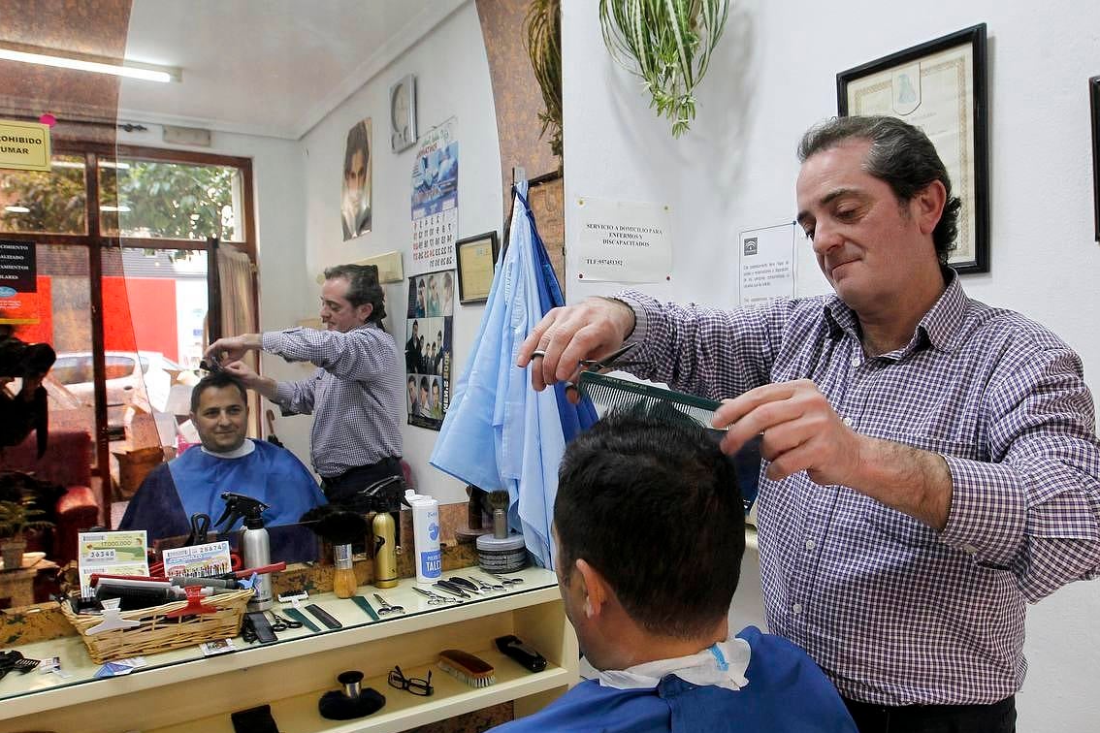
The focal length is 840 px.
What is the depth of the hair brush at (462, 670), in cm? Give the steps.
Edges: (439, 652), (494, 683)
True span across the line of sight ≈ 17.3 cm
Span in pixels = √((494 - 439)² + (683 - 652)²) = 63 px
Distance from the camera = focal length · true span / span in pixels = 840 · 17.3 / 63 = 230.7 cm
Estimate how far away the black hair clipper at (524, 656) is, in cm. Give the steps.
Edges: (496, 637), (545, 669)
True span across the line of sight ≈ 17.1 cm
Span in pixels = √((545 - 496)² + (669 - 637)²) = 59 px
Distance from the camera = focal length · true span / span in pixels = 840 · 17.1 / 59 = 243.5 cm
